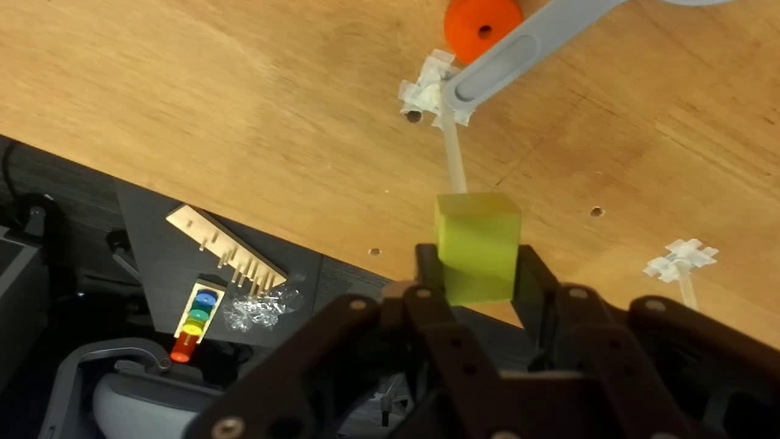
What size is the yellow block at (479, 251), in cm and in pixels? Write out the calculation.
True span ≈ 4.0 cm
Edges: (477, 193), (481, 302)
Span in pixels = √((481 - 477)² + (302 - 193)²) = 109 px
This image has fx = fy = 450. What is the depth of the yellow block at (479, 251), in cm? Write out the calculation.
Distance = focal length × true span / span in pixels = 450 × 4.0 / 109 = 16.5 cm
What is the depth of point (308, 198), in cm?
32.9
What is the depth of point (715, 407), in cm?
10.5
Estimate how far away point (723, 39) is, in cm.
23.9
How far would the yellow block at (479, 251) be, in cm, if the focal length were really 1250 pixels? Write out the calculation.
Distance = focal length × true span / span in pixels = 1250 × 4.0 / 109 = 45.9 cm
